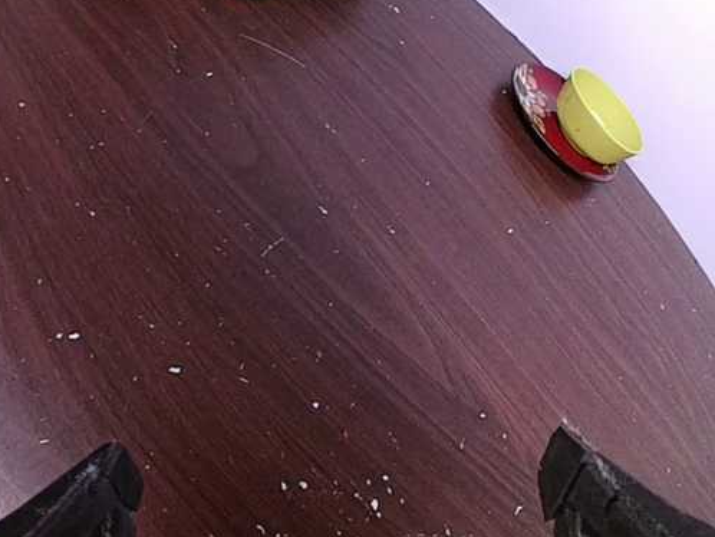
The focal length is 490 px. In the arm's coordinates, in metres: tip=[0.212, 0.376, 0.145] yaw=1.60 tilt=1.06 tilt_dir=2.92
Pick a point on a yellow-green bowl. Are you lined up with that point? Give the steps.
Yellow-green bowl: at (600, 127)
Spot straight below the gripper: (224, 488)
Gap right in the image ≈ 0.307 m
Gap up in the image ≈ 0.290 m
Image right, in the arm's axes = (cos(yaw), sin(yaw)) = (cos(1.60), sin(1.60)) = (-0.029, 1.000)
Image up, in the arm's axes = (-sin(yaw), cos(yaw)) = (-1.000, -0.029)
Move = gap right × image right + gap up × image up = 0.307 × (-0.029, 1.000) + 0.290 × (-1.000, -0.029) = (-0.299, 0.299) m
New position = tip + move = (0.212, 0.376) + (-0.299, 0.299) = (-0.087, 0.675) m
Length of the move = √((-0.299)² + 0.299²) = 0.423 m
Lined up (within 0.02 m)? 0.423 ≥ 0.02, so no
